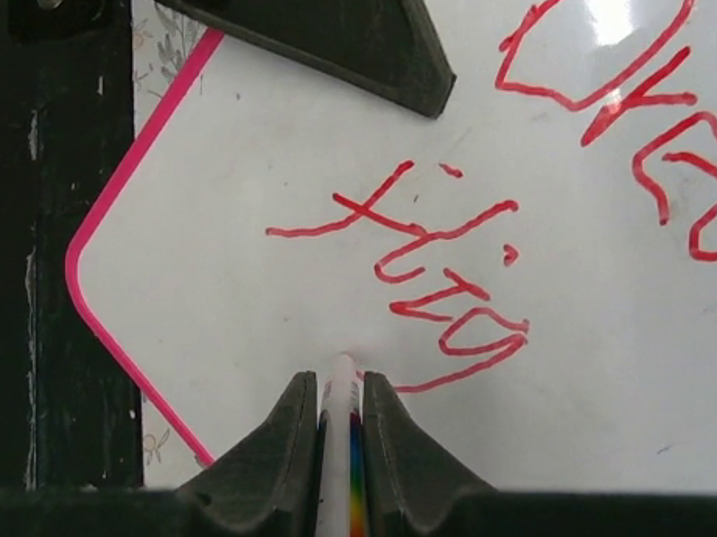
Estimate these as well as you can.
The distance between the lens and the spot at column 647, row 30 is 15 centimetres.
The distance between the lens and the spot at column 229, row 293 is 22 centimetres.
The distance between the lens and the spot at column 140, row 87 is 36 centimetres.
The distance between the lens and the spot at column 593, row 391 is 18 centimetres.
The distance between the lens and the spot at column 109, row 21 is 38 centimetres.
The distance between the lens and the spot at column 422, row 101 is 17 centimetres.
